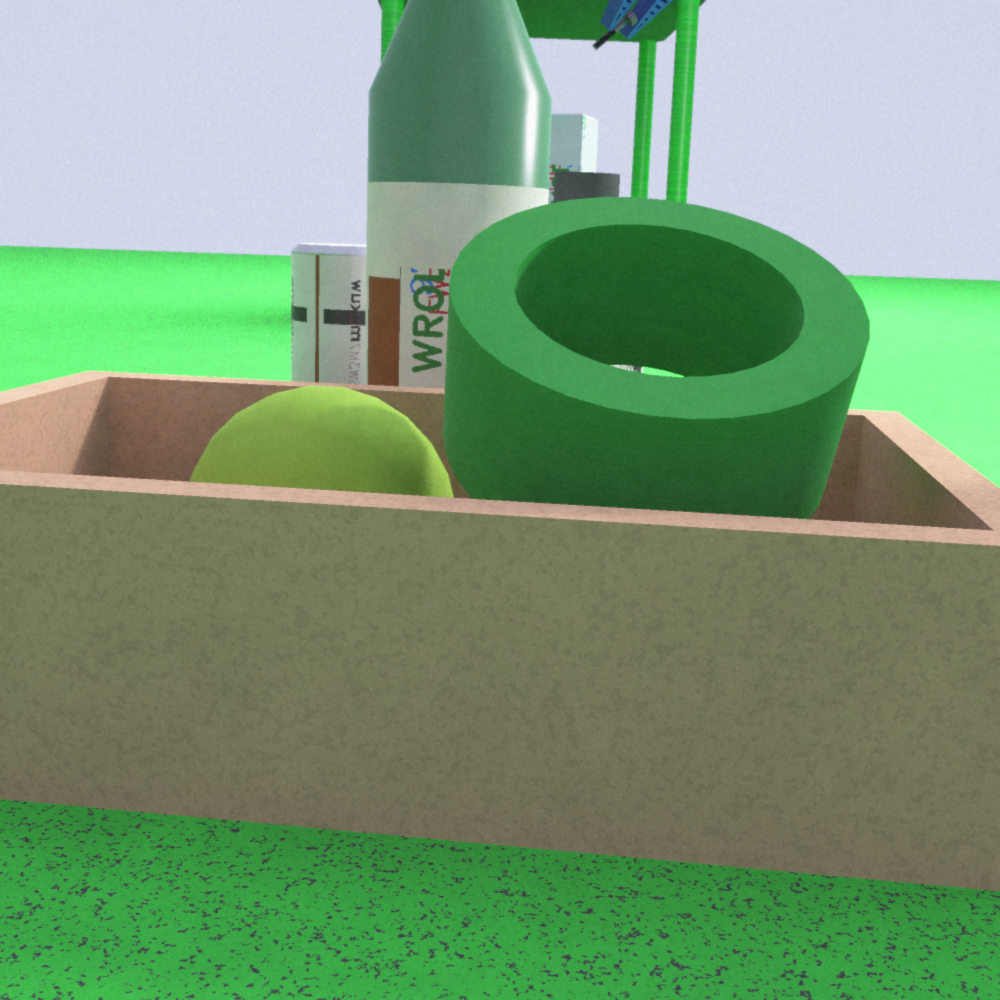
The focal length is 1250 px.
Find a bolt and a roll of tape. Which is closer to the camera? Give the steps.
Bolt: at (619, 26), depth: about 70.5 cm
Roll of tape: at (654, 316), depth: about 37.4 cm
Depths: 37.4 < 70.5
Answer: roll of tape
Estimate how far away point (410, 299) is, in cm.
50.1
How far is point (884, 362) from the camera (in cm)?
141.6
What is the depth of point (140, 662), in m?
0.278
